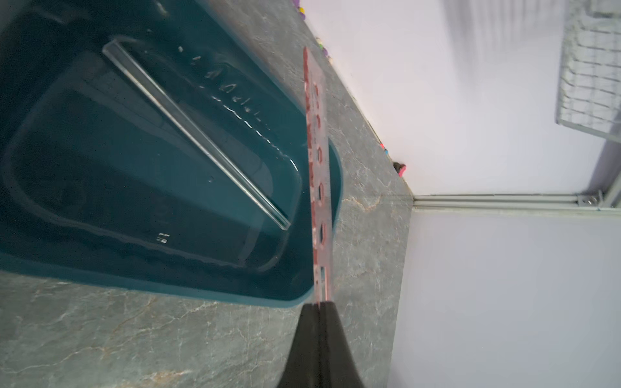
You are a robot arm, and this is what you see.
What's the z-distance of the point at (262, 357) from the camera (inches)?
10 inches
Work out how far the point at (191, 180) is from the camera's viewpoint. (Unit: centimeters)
19 centimeters
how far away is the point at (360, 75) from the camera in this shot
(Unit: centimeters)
40 centimeters
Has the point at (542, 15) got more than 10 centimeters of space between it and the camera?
Yes
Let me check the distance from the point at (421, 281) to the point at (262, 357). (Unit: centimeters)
49 centimeters
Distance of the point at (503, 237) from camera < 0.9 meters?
Yes
